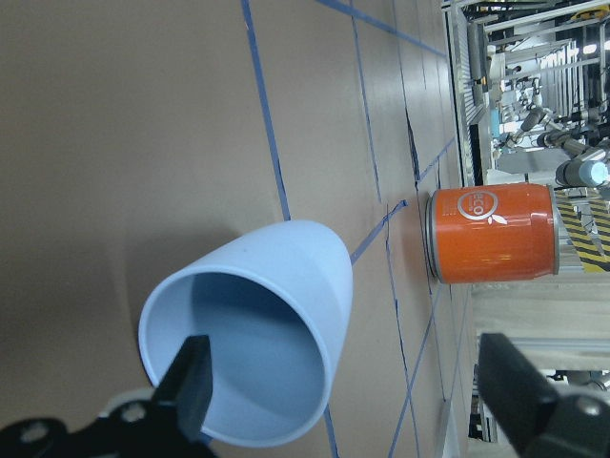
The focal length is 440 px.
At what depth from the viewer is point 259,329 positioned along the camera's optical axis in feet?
0.728

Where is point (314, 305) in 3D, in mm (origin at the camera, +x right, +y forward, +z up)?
(2, 162, -27)

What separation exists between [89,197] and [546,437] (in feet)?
0.510

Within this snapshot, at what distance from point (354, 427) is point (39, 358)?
1.036ft

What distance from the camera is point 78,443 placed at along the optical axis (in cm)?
8.6

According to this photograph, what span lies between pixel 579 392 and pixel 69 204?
0.160 meters

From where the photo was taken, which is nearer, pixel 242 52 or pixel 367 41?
pixel 242 52

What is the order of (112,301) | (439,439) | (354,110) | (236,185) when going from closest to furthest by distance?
(112,301) → (236,185) → (354,110) → (439,439)

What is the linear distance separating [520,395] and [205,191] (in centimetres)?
16.8

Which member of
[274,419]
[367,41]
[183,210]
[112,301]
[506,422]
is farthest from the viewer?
[367,41]

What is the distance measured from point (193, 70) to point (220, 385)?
15.4cm

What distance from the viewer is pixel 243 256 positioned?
0.168 meters

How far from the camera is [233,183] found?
0.250 m

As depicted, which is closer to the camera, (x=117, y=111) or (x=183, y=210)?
(x=117, y=111)

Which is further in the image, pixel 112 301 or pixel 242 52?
pixel 242 52

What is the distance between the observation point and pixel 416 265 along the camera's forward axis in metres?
0.694

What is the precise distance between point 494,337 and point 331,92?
0.334 metres

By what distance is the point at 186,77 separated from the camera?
0.219 metres

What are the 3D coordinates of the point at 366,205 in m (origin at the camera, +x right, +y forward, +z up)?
(0.065, 0.488, 0.028)

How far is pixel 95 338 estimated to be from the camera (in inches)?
6.22

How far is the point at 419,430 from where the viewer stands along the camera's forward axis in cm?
62.0

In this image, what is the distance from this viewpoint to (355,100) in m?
0.485

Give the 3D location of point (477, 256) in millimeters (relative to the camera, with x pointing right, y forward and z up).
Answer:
(286, 741, -43)
